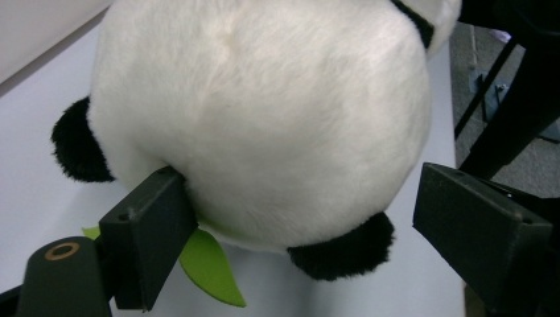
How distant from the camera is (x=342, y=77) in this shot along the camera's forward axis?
0.282 feet

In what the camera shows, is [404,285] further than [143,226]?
Yes

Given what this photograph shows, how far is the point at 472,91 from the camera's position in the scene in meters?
1.28

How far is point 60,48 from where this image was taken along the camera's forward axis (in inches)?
8.57

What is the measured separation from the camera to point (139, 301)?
6.5 centimetres

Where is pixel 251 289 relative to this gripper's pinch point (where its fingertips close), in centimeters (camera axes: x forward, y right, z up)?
(3.2, -2.4, -5.9)

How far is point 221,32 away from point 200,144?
3.5 centimetres

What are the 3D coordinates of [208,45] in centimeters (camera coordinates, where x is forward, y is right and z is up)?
(8.7, -2.2, 3.5)

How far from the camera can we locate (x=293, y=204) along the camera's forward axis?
97 mm

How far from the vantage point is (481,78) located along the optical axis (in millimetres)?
1338

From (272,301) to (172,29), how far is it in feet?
0.42

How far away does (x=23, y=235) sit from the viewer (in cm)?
14.9

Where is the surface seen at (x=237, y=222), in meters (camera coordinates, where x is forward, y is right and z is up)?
(0.107, -0.016, -0.024)

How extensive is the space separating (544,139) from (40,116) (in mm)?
1579

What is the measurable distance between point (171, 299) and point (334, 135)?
0.12 meters

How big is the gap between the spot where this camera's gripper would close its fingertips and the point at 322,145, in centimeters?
2.7

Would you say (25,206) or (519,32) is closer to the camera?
(25,206)

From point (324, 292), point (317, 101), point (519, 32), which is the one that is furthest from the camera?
point (519, 32)

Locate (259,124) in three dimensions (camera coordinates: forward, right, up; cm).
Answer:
(8.6, -0.6, 1.0)

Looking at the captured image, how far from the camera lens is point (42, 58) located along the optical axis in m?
0.21

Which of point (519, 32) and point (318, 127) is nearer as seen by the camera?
point (318, 127)

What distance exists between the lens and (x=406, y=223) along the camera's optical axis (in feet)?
0.56

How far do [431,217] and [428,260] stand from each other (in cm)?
10.2

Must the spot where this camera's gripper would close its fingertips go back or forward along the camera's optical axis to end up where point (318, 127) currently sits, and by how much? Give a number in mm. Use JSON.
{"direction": "back", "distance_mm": 27}

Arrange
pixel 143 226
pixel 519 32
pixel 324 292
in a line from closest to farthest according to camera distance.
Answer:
pixel 143 226, pixel 324 292, pixel 519 32

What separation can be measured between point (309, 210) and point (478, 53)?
1.76 m

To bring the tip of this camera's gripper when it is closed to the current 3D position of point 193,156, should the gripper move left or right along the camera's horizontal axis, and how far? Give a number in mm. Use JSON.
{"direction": "left", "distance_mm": 38}
